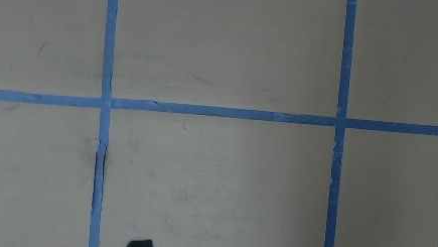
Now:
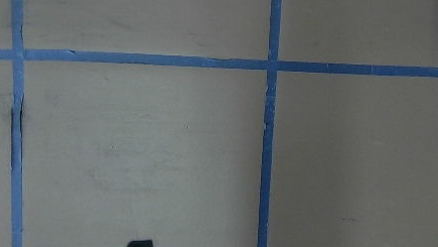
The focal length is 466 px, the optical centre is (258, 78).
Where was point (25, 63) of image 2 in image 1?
[112, 110]
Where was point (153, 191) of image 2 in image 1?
[221, 238]
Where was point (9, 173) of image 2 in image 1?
[89, 214]
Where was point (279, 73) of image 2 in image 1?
[347, 130]
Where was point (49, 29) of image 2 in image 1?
[136, 81]
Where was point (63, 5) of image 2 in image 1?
[150, 59]
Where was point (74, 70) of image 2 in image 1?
[155, 119]
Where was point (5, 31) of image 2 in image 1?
[96, 81]
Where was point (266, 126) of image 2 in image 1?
[332, 181]
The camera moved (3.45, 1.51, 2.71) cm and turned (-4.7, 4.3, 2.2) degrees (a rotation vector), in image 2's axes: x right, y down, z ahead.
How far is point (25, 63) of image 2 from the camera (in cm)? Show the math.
Match in image 1: (112, 110)
Lens distortion: small
Without the rotation = (112, 110) rotated by (4.7, -4.3, -2.2) degrees = (74, 78)
Disparity in x = 74 - 25 = 49 px
Pixels from centre = 74 - 258 = -184 px
Depth = (focal length * move right - pixels from centre * move ahead) / disparity = (466 * 3.45 - (-184) * 2.71) / 49 = (1607.7 - (-498.64)) / 49 = 2106.34 / 49 = 43.0 cm
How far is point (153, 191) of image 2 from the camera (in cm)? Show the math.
Match in image 1: (221, 238)
Lens distortion: small
Without the rotation = (221, 238) rotated by (4.7, -4.3, -2.2) degrees = (192, 199)
Disparity in x = 192 - 153 = 39 px
Pixels from centre = 192 - 258 = -66 px
Depth = (focal length * move right - pixels from centre * move ahead) / disparity = (466 * 3.45 - (-66) * 2.71) / 39 = (1607.7 - (-178.86)) / 39 = 1786.56 / 39 = 45.8 cm
